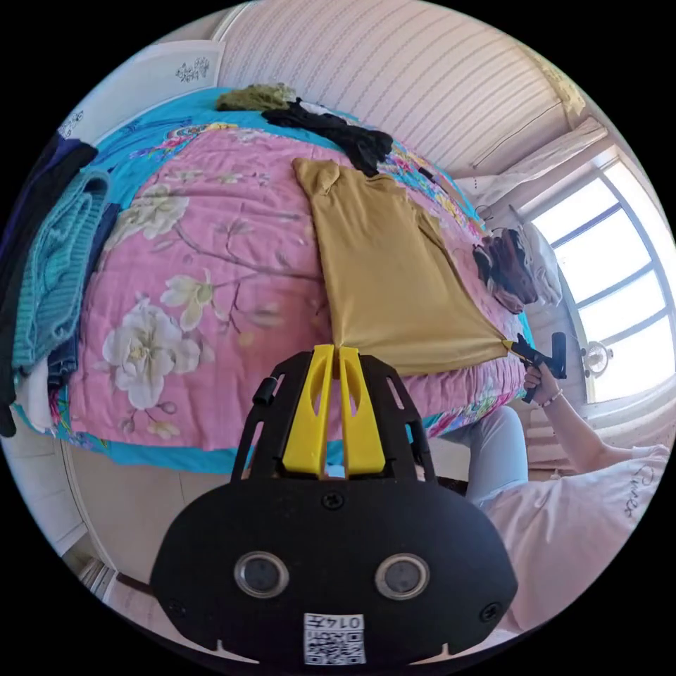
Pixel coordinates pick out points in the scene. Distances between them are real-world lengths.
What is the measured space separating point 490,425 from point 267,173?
3.007ft

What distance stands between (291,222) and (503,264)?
0.79 metres

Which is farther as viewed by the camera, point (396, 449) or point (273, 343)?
point (273, 343)

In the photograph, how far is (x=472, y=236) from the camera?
0.84 meters

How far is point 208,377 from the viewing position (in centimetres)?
18.1

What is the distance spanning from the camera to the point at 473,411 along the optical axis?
0.45 m

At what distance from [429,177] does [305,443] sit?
4.408 feet

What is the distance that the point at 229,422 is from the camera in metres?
0.19

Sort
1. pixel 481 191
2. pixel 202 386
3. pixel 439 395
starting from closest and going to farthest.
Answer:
pixel 202 386 → pixel 439 395 → pixel 481 191

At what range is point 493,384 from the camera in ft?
1.54

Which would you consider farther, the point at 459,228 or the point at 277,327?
the point at 459,228

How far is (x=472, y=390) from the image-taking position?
403 mm

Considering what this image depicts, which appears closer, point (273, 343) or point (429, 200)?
point (273, 343)

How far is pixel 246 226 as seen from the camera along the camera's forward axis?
9.86 inches

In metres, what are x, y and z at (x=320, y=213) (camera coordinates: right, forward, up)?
(-0.036, 0.305, 0.232)

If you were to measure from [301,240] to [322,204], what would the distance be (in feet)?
0.36

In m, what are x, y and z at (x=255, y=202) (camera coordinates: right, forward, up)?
(-0.148, 0.271, 0.244)

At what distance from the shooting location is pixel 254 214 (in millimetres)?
264

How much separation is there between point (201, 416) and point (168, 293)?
0.14 metres

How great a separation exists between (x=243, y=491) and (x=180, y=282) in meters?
0.24

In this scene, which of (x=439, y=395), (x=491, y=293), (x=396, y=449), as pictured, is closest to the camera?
(x=396, y=449)

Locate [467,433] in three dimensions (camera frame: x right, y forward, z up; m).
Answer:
(0.457, 0.588, -0.322)

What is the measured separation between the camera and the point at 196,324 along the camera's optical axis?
184 millimetres
